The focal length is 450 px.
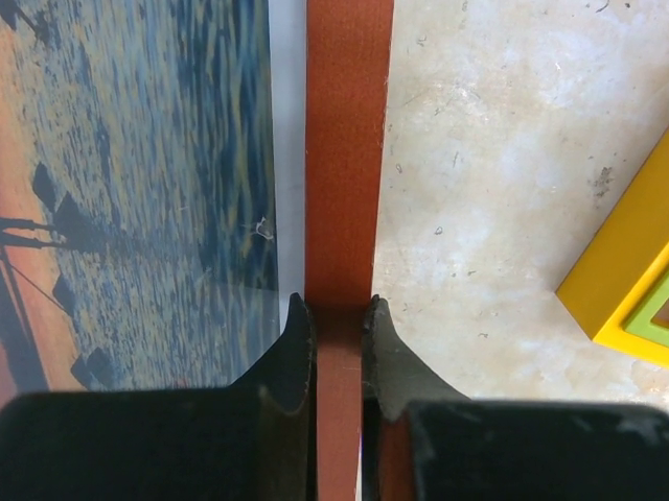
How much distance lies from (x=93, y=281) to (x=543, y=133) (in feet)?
0.551

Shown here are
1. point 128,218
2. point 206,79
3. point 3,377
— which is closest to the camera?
point 206,79

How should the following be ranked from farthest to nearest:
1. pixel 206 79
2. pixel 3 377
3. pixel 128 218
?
pixel 3 377
pixel 128 218
pixel 206 79

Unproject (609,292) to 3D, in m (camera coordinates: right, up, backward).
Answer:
(0.093, -0.014, -0.150)

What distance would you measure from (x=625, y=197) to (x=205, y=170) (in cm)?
14.6

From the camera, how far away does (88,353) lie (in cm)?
18.1

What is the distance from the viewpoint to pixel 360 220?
0.121 m

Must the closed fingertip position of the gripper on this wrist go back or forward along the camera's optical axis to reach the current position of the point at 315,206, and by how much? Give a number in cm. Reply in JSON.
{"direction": "back", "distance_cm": 3.0}

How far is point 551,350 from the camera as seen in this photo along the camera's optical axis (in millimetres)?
190

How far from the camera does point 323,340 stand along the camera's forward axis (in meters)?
0.138

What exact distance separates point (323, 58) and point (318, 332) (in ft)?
0.252

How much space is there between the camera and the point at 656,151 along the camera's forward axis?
0.150 meters

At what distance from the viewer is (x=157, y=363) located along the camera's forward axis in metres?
0.184

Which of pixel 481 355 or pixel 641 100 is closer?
pixel 641 100

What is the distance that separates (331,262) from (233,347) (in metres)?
0.075

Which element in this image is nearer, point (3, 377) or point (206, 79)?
point (206, 79)

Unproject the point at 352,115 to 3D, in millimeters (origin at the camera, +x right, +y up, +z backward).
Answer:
(4, 33, -109)

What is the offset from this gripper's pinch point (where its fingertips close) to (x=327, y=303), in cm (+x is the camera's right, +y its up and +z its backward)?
(-0.6, 0.4, 1.6)

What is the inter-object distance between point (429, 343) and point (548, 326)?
50mm

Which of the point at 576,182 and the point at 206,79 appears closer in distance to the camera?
the point at 206,79

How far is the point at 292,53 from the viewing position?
13.4 centimetres

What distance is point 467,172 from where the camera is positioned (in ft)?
0.518

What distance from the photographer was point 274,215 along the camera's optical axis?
15.5 cm

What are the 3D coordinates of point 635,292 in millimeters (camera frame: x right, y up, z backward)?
(97, -14, -141)

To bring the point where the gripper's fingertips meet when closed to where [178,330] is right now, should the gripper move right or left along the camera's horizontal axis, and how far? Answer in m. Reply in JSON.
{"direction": "left", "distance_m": 0.064}

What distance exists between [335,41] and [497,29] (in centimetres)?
6.5

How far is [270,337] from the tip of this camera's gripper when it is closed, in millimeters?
44
